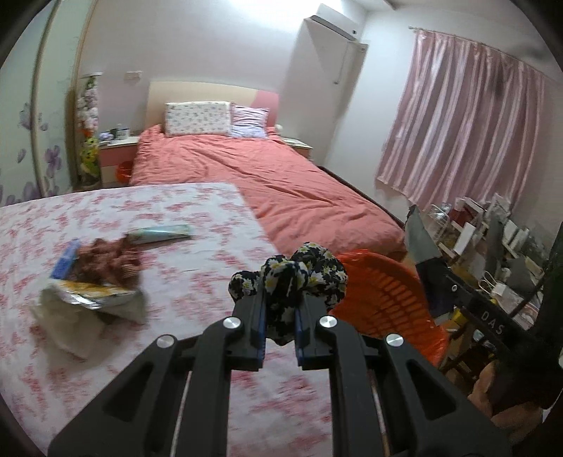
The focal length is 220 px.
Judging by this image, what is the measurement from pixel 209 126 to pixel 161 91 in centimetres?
65.1

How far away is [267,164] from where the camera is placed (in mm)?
1528

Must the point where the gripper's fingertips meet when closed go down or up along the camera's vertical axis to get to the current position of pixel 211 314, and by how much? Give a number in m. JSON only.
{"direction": "down", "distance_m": 0.063}

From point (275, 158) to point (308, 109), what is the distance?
4.578ft

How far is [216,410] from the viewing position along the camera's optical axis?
0.127 feet

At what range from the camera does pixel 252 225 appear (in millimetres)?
397

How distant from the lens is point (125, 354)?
0.151 m

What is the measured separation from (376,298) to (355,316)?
0.072m

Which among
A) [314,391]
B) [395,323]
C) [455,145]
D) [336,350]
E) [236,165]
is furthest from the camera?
[455,145]

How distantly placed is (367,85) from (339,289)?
10.638ft

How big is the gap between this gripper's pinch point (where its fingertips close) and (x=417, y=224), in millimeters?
134

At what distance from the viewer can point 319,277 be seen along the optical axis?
0.378 feet

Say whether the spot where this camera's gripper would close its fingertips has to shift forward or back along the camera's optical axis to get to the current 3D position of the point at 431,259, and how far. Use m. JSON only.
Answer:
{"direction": "forward", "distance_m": 0.028}

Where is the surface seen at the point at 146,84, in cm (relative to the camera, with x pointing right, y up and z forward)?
(-131.4, 142.6, 144.6)

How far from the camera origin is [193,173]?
3.533 feet

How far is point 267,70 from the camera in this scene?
6.516 feet

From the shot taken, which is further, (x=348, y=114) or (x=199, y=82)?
(x=348, y=114)

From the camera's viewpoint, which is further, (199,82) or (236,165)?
(199,82)

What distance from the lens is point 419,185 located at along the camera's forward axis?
1985 mm

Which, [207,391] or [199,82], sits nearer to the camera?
[207,391]

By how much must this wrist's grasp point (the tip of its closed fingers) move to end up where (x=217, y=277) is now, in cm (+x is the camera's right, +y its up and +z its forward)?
(-8.4, -2.9, 14.6)

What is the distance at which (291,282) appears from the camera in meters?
0.099

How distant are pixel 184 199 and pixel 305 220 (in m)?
0.604

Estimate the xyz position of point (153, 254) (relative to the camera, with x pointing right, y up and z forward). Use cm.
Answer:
(-18.4, -3.6, 27.5)

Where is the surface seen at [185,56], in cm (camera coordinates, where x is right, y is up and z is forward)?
(-94.4, 172.9, 147.0)

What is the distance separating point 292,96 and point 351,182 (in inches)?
56.45

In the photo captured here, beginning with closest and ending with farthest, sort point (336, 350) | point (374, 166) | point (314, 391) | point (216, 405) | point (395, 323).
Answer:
point (216, 405) < point (336, 350) < point (314, 391) < point (395, 323) < point (374, 166)
